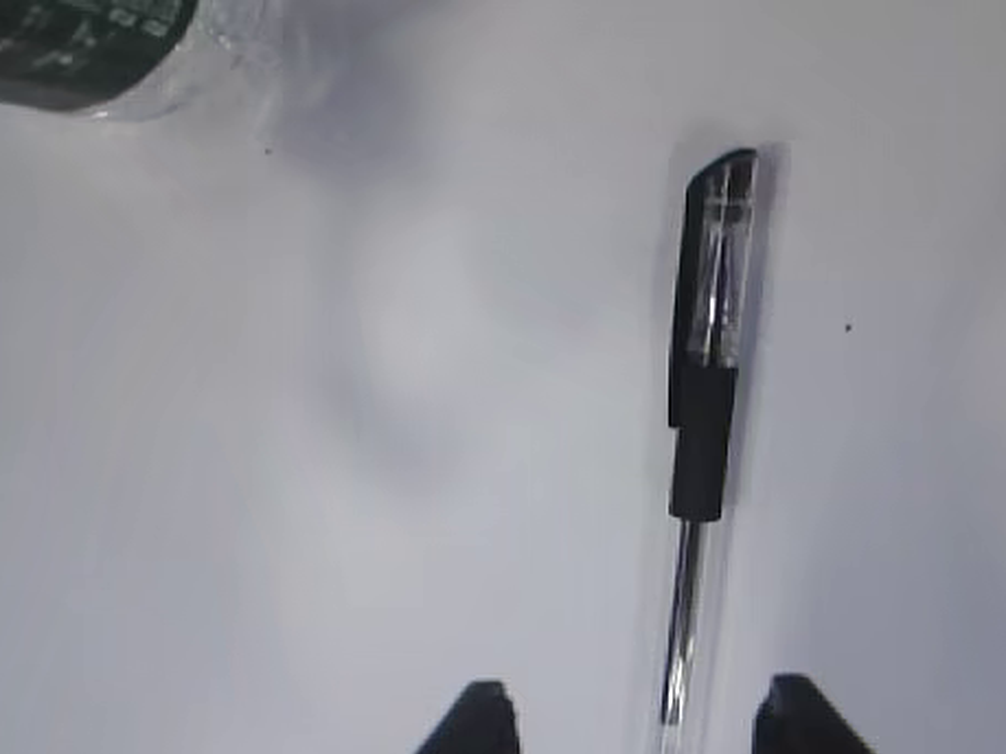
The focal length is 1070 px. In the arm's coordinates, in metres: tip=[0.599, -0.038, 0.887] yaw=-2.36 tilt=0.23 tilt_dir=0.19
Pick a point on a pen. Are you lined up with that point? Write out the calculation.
Pen: at (700, 439)
Spot straight below the gripper: (704, 484)
Offset right in the picture: about -0.001 m
Offset up in the picture: about 0.008 m
Picture right, in the arm's axes = (cos(yaw), sin(yaw)) = (cos(-2.36), sin(-2.36)) = (-0.710, -0.704)
Picture up, in the arm's axes = (-sin(yaw), cos(yaw)) = (0.704, -0.710)
Move = offset right * picture right + offset up * picture up = -0.001 * (-0.710, -0.704) + 0.008 * (0.704, -0.710) = (0.006, -0.005) m
New position = tip + move = (0.599, -0.038) + (0.006, -0.005) = (0.605, -0.043) m
Distance to move = sqrt(0.006^2 + (-0.005)^2) = 0.008 m
Lined up (within 0.02 m)? 0.008 < 0.02, so yes
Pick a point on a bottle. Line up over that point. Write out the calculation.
Bottle: at (64, 44)
Spot straight below the gripper: (704, 484)
Offset right in the picture: about -0.099 m
Offset up in the picture: about 0.075 m
Picture right, in the arm's axes = (cos(yaw), sin(yaw)) = (cos(-2.36), sin(-2.36)) = (-0.710, -0.704)
Picture up, in the arm's axes = (-sin(yaw), cos(yaw)) = (0.704, -0.710)
Move = offset right * picture right + offset up * picture up = -0.099 * (-0.710, -0.704) + 0.075 * (0.704, -0.710) = (0.123, 0.016) m
New position = tip + move = (0.599, -0.038) + (0.123, 0.016) = (0.722, -0.022) m
Distance to move = sqrt(0.123^2 + 0.016^2) = 0.124 m
Lined up before moving (within 0.02 m)? 0.124 >= 0.02, so no
